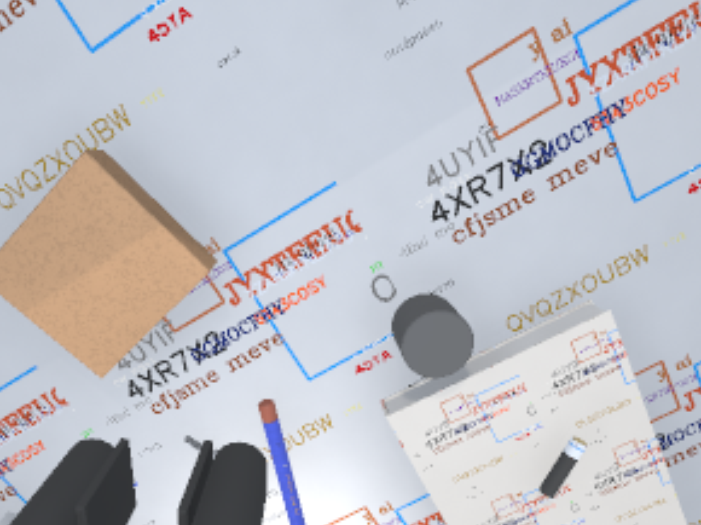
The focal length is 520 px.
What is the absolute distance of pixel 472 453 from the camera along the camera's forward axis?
1.111ft

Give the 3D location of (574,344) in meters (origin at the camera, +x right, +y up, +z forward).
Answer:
(0.138, -0.054, 0.327)

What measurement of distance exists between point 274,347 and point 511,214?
0.170 meters

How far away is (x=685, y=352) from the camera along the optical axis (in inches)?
14.22

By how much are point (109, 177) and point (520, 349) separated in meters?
0.264

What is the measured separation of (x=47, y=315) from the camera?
0.287 meters

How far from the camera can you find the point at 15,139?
0.293m

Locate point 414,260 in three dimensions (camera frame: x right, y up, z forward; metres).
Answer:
(0.039, -0.002, 0.330)

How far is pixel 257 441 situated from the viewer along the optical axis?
347 millimetres

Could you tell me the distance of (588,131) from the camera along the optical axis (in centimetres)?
32.3

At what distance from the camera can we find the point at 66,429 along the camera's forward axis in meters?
0.332

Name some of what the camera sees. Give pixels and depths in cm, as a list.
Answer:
- battery [562, 468]: 33.6 cm
- cylinder [431, 335]: 30.1 cm
- marker [284, 472]: 34.2 cm
- box [97, 262]: 28.3 cm
- book [513, 446]: 34.0 cm

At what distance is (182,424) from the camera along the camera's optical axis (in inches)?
13.37
